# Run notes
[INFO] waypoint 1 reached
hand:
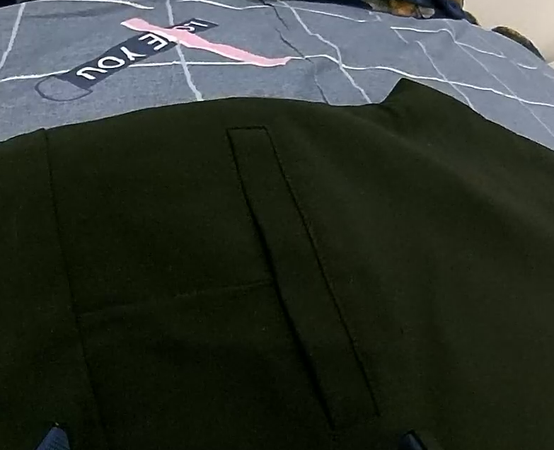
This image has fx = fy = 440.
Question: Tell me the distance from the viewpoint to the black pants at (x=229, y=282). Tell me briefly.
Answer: The black pants at (x=229, y=282) sits about 5.1 inches away.

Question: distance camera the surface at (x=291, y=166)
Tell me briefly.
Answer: Close to 6.3 inches.

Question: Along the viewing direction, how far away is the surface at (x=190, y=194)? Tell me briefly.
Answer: The camera is 5.6 inches from the surface at (x=190, y=194).

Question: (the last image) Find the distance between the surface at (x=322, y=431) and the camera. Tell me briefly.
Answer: Depth: 4.4 inches.

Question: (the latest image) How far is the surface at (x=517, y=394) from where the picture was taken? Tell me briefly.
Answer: Estimated at 5.3 inches.

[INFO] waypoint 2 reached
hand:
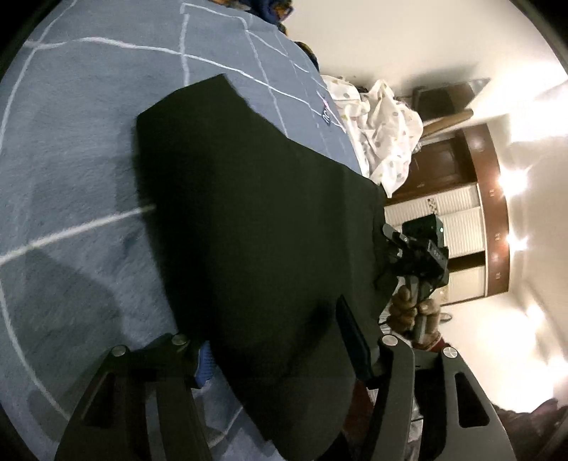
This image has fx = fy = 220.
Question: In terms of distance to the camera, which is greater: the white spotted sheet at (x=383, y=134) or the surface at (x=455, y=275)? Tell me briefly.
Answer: The surface at (x=455, y=275), by depth.

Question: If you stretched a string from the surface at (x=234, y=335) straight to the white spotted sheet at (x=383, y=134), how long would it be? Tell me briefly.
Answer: Looks like 38.9 inches.

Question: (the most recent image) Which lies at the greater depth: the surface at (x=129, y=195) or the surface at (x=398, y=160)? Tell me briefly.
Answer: The surface at (x=398, y=160) lies farther out.

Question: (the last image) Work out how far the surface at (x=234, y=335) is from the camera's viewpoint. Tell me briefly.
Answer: Close to 3.4 inches.

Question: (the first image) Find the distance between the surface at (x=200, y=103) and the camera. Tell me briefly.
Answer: It's roughly 6.7 inches from the lens.

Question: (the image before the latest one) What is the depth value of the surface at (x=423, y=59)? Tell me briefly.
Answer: Looks like 15.5 inches.

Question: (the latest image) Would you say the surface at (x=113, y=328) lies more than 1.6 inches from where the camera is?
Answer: Yes.

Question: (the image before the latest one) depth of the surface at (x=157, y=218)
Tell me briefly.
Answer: Approximately 5.4 inches.

